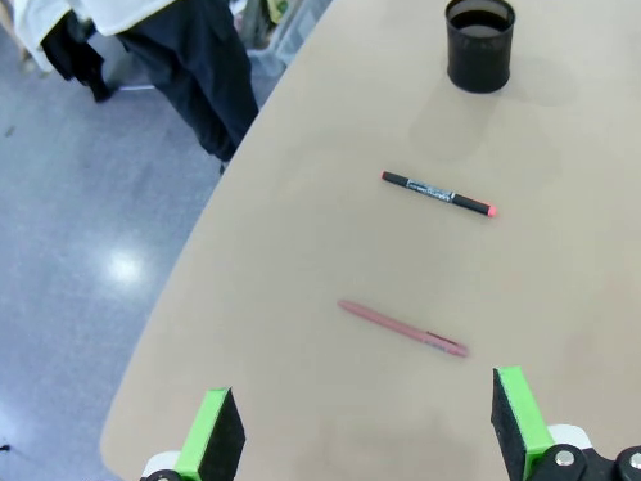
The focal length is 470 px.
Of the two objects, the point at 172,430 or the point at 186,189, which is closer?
the point at 172,430

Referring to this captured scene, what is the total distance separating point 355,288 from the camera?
48.8 centimetres

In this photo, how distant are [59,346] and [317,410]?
1705 millimetres

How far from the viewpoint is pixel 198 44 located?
1127 mm

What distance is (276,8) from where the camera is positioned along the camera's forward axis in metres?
1.826

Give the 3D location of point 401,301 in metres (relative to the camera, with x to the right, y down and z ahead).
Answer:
(0.083, 0.063, 0.470)

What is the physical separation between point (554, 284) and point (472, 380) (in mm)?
130

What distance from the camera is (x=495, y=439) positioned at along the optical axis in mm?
394

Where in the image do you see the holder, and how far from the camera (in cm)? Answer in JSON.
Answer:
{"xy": [479, 40], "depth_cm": 46.2}

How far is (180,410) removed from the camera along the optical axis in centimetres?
48.6

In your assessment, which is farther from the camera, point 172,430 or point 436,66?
point 436,66

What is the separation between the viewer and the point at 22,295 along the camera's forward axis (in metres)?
1.882

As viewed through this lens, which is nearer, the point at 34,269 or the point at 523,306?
the point at 523,306

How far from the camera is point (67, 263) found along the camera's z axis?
186.3cm

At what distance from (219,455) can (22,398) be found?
7.007 feet

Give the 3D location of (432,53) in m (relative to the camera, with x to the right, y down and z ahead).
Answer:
(0.147, -0.254, 0.583)

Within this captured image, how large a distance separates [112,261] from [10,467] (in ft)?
3.565

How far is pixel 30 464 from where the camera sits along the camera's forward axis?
1568mm
